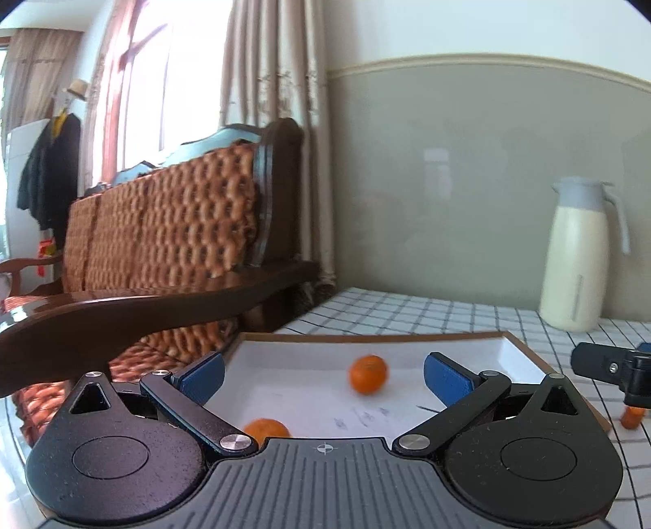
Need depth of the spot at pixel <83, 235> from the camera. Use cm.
The spot at pixel <83, 235> sits about 110.5 centimeters away.
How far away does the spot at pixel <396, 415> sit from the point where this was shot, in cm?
I'd say 26.5 centimeters.
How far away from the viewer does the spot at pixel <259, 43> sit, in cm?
63.3 centimeters.
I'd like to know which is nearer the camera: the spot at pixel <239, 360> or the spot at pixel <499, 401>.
The spot at pixel <499, 401> sits closer.
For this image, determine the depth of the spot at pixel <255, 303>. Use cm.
Approximately 50.3 centimeters.
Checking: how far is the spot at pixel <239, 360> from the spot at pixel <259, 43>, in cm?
It comes to 80.9 centimeters.
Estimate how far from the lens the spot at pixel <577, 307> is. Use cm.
The camera is 38.3 centimeters from the spot at pixel <577, 307>.
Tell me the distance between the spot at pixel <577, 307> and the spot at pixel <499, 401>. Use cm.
The distance is about 48.1 centimeters.
